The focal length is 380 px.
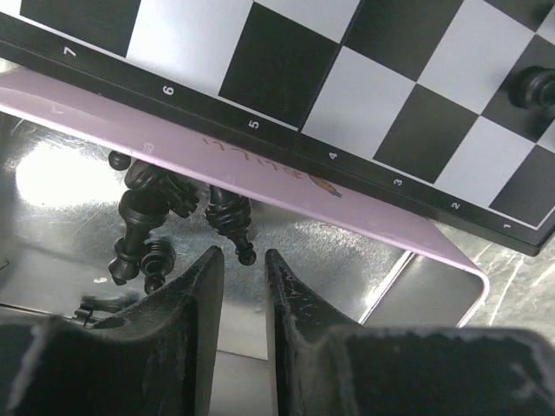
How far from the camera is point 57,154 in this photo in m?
0.139

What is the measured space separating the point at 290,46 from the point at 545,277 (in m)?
0.203

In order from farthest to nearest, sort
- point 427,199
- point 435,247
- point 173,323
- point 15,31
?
point 427,199 → point 435,247 → point 15,31 → point 173,323

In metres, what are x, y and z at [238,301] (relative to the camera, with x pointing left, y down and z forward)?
(0.020, 0.048, 0.191)

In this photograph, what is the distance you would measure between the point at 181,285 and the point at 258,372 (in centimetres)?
14.1

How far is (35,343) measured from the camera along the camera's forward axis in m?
0.032

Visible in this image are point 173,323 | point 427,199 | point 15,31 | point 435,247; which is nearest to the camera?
point 173,323

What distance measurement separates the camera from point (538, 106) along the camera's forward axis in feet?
0.474

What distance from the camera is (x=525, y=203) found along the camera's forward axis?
173 millimetres

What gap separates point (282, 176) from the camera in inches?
5.23

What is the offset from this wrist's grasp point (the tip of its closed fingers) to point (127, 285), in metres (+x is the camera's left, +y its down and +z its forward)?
(0.058, 0.019, 0.026)

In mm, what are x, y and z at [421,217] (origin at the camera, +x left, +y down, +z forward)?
(-63, 4, 168)

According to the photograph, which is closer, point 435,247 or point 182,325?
point 182,325

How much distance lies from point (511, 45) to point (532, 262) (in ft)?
0.431

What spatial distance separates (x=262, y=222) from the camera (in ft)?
0.558

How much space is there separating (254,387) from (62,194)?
15.6 cm

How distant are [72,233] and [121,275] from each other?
28mm

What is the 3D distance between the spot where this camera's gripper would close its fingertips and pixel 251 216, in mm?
24

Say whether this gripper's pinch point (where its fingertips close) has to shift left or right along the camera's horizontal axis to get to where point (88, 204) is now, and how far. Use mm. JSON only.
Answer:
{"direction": "left", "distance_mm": 65}

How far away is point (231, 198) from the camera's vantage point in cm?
14.4

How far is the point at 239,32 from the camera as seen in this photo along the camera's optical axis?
12.0 centimetres

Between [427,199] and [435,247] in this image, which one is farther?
[427,199]

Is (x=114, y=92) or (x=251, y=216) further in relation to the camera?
(x=251, y=216)

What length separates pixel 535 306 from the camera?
233 mm

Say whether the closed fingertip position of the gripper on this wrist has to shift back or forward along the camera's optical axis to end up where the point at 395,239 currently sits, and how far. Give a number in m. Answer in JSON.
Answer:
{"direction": "back", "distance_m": 0.021}

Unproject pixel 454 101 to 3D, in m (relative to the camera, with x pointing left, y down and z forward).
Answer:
(-0.067, -0.040, 0.144)

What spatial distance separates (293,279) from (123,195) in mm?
77
